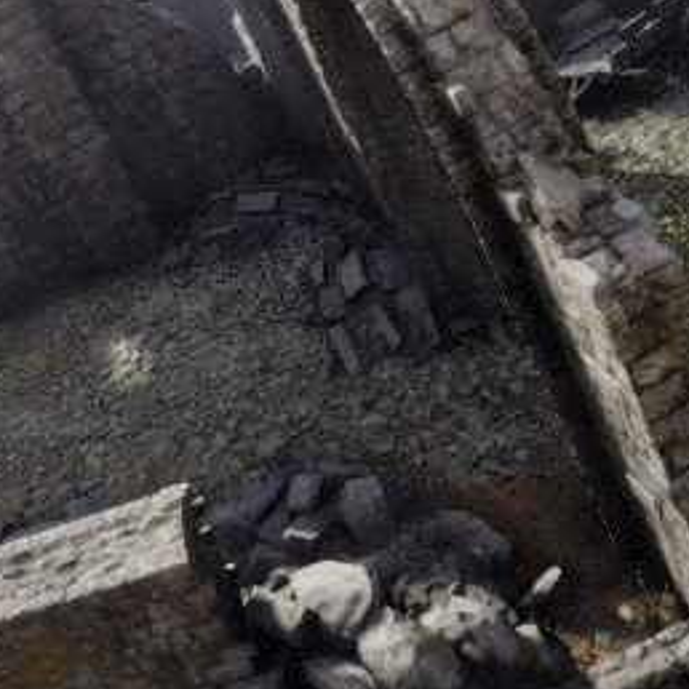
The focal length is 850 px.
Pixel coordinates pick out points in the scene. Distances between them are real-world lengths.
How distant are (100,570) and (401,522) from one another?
305cm

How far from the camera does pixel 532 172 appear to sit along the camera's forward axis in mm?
5696

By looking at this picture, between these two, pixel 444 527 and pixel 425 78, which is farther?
pixel 444 527

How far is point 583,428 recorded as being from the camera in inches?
292

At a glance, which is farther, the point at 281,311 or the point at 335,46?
the point at 281,311

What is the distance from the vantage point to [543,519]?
28.8ft

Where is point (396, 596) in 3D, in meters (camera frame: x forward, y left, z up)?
(8.35, -0.42, -2.13)

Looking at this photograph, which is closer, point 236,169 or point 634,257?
point 634,257

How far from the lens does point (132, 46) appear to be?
14.3 m

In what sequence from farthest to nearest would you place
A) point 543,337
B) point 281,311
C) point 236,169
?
point 236,169 > point 281,311 > point 543,337

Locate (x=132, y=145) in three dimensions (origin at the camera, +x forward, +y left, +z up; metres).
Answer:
(15.16, 3.94, 3.69)

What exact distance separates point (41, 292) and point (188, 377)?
568 cm

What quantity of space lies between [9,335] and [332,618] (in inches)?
357

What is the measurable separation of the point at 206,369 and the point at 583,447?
228 inches

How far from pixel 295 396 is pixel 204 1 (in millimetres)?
16212

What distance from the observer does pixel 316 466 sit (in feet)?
32.5

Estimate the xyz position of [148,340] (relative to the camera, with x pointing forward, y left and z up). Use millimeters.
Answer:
(13055, 3005, 132)

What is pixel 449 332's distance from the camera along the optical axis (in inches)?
422

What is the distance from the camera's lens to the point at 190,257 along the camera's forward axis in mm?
14940

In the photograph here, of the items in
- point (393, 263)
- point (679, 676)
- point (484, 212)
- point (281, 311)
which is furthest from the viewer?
point (281, 311)

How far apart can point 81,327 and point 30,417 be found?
2291 mm

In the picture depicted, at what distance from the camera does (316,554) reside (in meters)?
8.65

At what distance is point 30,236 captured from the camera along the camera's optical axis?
15.4m
